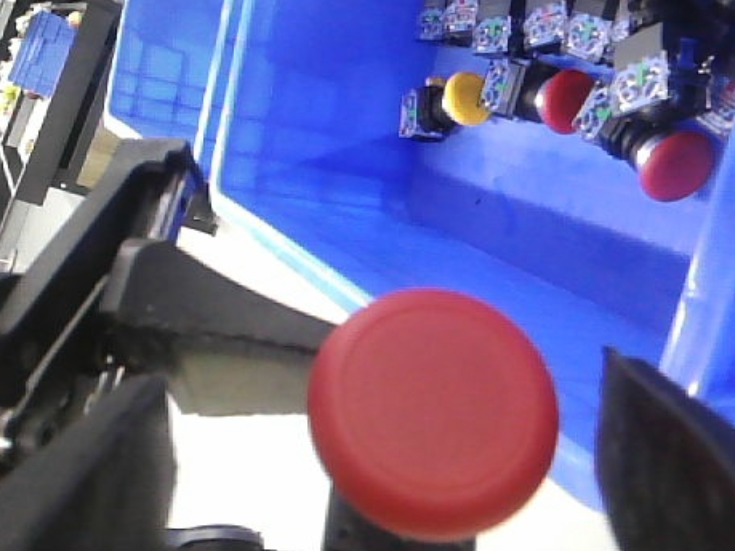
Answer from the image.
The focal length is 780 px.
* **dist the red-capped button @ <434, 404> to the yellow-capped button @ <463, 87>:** 44.7 centimeters
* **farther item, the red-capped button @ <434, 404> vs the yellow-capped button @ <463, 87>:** The yellow-capped button
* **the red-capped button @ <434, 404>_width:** 3.2 centimeters
